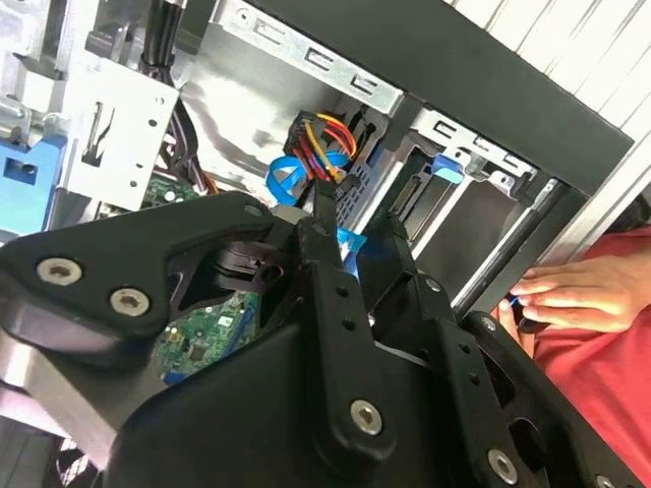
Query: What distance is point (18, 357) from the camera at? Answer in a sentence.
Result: I'd estimate 64mm.
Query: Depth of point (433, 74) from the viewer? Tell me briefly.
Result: Close to 173mm.
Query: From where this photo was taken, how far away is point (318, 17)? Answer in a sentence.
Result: That's 152mm.
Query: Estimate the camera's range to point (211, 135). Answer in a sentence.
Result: It's about 338mm away.
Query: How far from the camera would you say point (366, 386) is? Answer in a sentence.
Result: Its depth is about 68mm.
